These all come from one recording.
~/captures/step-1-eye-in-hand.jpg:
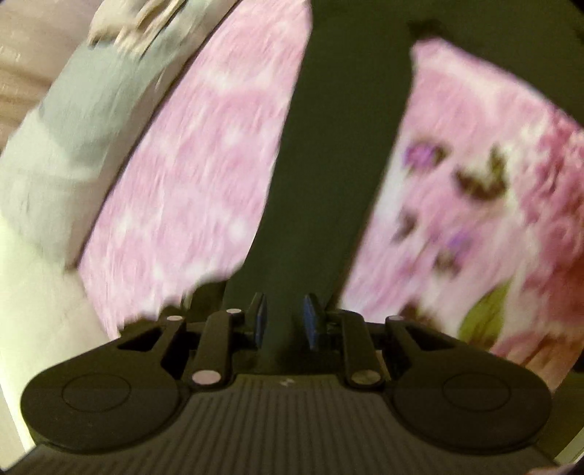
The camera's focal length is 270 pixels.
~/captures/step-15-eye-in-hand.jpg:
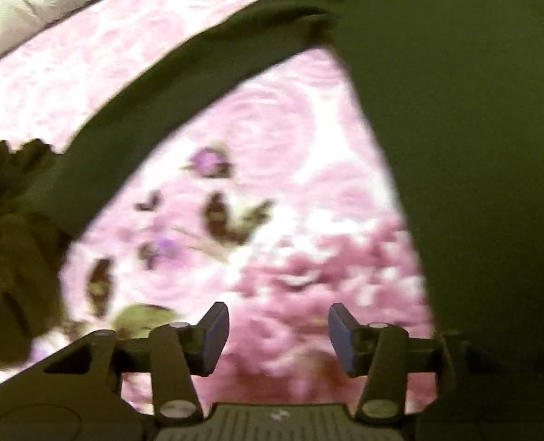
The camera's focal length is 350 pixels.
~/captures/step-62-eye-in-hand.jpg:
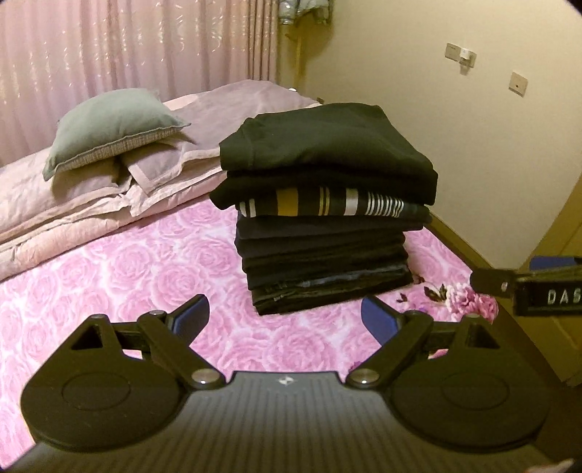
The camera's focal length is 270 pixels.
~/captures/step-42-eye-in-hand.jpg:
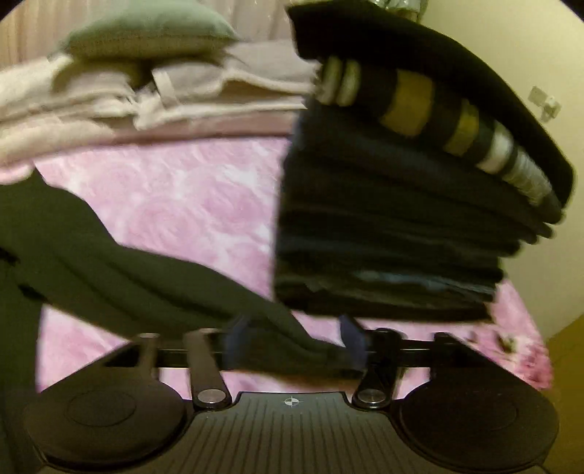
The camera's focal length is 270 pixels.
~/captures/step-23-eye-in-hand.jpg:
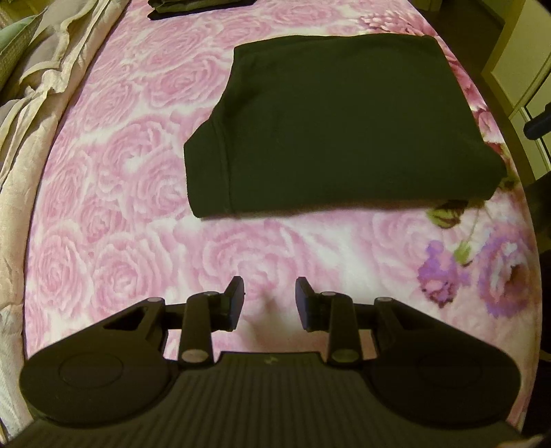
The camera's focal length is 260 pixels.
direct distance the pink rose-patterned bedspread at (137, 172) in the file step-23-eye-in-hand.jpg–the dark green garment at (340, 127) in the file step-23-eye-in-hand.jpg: 9.6 inches.
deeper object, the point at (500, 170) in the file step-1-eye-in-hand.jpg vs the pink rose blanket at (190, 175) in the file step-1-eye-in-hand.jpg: The pink rose blanket at (190, 175) in the file step-1-eye-in-hand.jpg.
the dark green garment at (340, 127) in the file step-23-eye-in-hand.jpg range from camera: 9.2 inches.
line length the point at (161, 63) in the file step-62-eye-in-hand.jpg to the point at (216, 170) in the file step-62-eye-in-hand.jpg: 65.7 inches.
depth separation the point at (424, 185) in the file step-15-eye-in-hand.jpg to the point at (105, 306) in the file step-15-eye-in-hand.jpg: 1.7 inches.
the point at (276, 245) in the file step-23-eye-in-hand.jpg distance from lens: 9.7 inches.
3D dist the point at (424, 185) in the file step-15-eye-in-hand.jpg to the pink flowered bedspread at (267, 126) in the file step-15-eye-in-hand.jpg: 6.0 inches.
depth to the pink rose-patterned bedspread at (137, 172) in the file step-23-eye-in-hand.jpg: 11.3 inches.
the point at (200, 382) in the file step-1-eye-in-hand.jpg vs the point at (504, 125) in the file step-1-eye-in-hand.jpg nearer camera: The point at (200, 382) in the file step-1-eye-in-hand.jpg.
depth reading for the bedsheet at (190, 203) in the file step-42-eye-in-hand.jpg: 12.5 inches.
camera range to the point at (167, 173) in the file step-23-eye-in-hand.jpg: 11.0 inches.
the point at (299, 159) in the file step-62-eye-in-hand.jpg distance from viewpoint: 13.1 inches.
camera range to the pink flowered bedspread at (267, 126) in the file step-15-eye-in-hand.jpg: 12.6 inches.
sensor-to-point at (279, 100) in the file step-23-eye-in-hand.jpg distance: 9.9 inches.
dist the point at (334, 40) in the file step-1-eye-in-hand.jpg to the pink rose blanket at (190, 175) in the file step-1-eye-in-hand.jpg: 10.6 inches.
